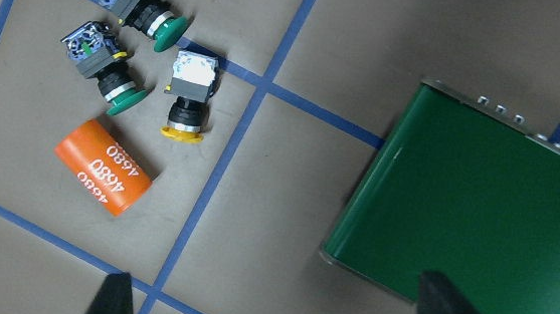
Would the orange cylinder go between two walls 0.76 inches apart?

Nope

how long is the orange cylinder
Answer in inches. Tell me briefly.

The overall length of the orange cylinder works out to 3.1 inches.

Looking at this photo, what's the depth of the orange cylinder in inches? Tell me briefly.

The orange cylinder has a depth from the camera of 15.6 inches.

